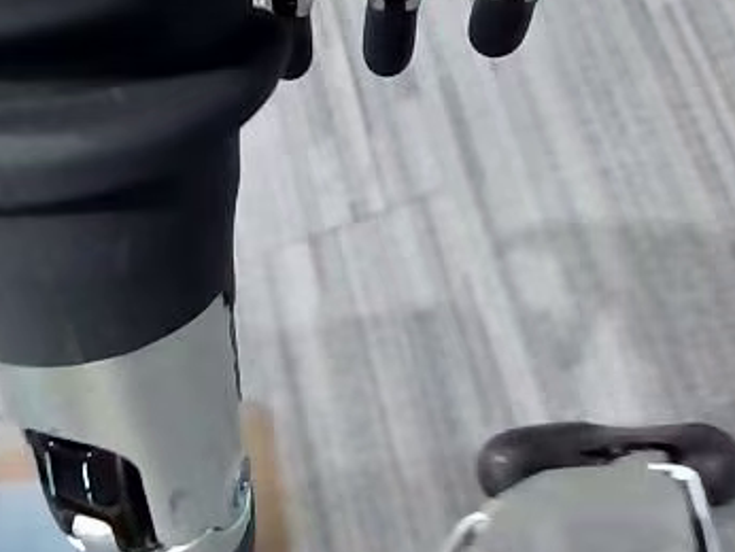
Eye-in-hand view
Of point (663, 94) and point (122, 219), the more remote from the camera is point (663, 94).
In this image, the depth of point (372, 404) is roughly 0.625m.
The distance from the camera to point (549, 109) minus the distance to point (166, 79) comes out to 0.547m.
As the crow flies, point (372, 404) to point (663, 94) is 0.373m.
The distance between the camera and point (479, 470) comes out to 0.584m.
The depth of point (207, 228) is 0.068m.
The straight-line distance between point (549, 109) and point (207, 228) is 0.581m.
